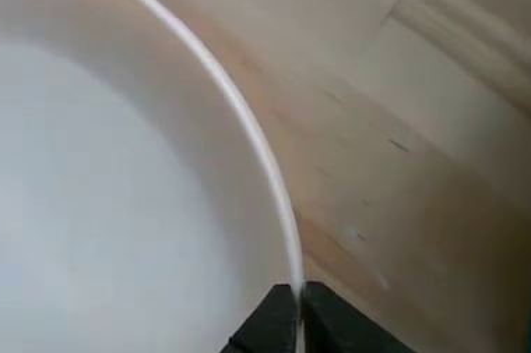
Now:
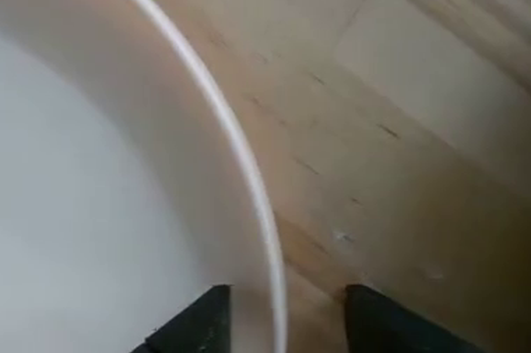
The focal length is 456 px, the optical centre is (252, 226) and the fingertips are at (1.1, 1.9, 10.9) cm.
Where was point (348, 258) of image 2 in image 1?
[361, 254]
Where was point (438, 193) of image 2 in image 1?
[438, 197]
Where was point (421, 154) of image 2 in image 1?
[424, 164]
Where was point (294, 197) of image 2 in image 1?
[310, 197]
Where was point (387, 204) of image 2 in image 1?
[394, 207]
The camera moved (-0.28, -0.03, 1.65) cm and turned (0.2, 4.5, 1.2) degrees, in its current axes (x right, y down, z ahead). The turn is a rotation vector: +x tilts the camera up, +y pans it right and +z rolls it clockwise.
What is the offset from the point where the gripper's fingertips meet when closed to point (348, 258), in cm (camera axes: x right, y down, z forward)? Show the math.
Same point in image 1: (361, 254)
Lens distortion: small
With the camera's turn undone = (361, 254) rotated by (-0.2, -4.5, -1.2) degrees = (324, 253)
Shift in x = 324 - 348 = -24 px
Pixels from centre = 324 - 252 = 72 px
Depth = (focal length * move right - pixels from centre * move ahead) / shift = (456 * (-0.28) - 72 * 1.65) / (-24) = (-127.68 - 118.8) / (-24) = -246.48 / (-24) = 10.3 cm
Right of the camera = (x - centre x) * depth / focal length = (348 - 252) * 10.3 / 456 = 2.2 cm
Down from the camera = (y - centre y) * depth / focal length = (258 - 226) * 10.3 / 456 = 0.7 cm
From the fingertips = (right, down, depth) - fingertips = (2.2, 0.7, 10.3) - (1.1, 1.9, 10.9) = (1.1, -1.2, -0.6) cm
Between the fingers? maybe
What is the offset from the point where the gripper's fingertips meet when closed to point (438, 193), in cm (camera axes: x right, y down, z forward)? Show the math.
Same point in image 1: (438, 197)
Lens distortion: small
With the camera's turn undone = (438, 197) rotated by (-0.2, -4.5, -1.2) degrees = (397, 196)
Shift in x = 397 - 438 = -41 px
Pixels from centre = 397 - 252 = 145 px
Depth = (focal length * move right - pixels from centre * move ahead) / shift = (456 * (-0.28) - 145 * 1.65) / (-41) = (-127.68 - 239.25) / (-41) = -366.93 / (-41) = 8.9 cm
Right of the camera = (x - centre x) * depth / focal length = (438 - 252) * 8.9 / 456 = 3.6 cm
Down from the camera = (y - centre y) * depth / focal length = (193 - 226) * 8.9 / 456 = -0.6 cm
From the fingertips = (right, down, depth) - fingertips = (3.6, -0.6, 8.9) - (1.1, 1.9, 10.9) = (2.5, -2.5, -2.0) cm
Between the fingers? no
